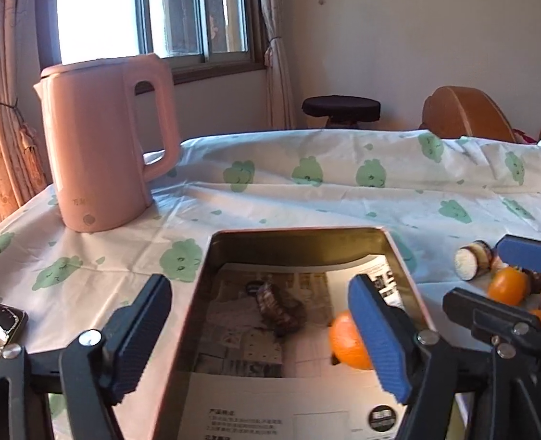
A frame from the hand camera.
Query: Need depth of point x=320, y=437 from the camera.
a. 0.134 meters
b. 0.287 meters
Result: a
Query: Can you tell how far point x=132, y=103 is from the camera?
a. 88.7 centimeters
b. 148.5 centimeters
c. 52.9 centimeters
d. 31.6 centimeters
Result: d
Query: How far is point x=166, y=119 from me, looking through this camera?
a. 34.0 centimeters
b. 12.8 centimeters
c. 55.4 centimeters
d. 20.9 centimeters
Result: a
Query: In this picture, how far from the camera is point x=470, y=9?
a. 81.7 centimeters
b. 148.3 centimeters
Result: b
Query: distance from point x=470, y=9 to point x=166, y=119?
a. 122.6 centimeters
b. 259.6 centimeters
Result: b
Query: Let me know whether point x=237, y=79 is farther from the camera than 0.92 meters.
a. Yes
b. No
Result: a
